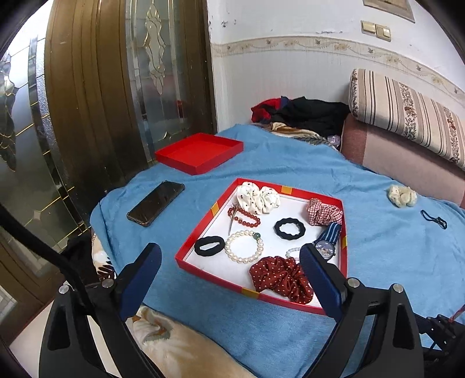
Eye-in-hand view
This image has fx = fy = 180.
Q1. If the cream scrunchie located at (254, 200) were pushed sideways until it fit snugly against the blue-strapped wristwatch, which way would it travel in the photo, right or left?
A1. right

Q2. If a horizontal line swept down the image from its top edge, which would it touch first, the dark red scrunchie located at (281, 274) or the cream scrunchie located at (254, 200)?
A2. the cream scrunchie

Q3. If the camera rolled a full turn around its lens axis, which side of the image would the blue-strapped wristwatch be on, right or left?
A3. right

